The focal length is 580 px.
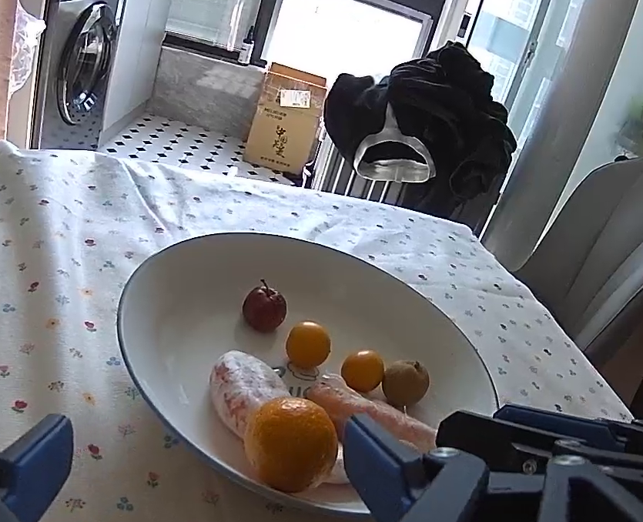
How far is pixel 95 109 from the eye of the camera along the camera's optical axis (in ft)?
6.29

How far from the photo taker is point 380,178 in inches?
49.64

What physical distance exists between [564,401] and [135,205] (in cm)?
35.2

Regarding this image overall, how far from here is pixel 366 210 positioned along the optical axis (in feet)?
1.82

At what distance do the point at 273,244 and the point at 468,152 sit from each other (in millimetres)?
943

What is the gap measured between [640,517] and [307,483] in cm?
15.4

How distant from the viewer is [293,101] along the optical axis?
2.38m

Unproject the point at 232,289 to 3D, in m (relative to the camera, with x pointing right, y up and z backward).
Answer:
(-0.052, -0.017, -0.329)

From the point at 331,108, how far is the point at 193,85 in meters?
1.70

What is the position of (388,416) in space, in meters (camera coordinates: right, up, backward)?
(0.034, -0.074, -0.268)

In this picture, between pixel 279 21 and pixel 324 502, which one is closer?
pixel 324 502

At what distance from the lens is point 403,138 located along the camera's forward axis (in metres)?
1.22

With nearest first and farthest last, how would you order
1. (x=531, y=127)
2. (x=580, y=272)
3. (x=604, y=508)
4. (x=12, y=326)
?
(x=604, y=508)
(x=12, y=326)
(x=580, y=272)
(x=531, y=127)

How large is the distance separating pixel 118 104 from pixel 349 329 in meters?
2.13

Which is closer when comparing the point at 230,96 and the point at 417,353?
the point at 417,353

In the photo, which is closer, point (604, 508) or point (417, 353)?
point (604, 508)

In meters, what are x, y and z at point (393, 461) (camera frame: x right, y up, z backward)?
(0.015, -0.039, -0.108)

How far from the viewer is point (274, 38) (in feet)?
8.81

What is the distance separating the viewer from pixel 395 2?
252.3 cm

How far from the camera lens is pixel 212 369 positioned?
27.1 centimetres

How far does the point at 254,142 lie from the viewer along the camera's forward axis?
2.48m

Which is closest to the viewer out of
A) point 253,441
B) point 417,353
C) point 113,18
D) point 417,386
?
point 253,441

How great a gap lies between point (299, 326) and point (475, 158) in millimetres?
990
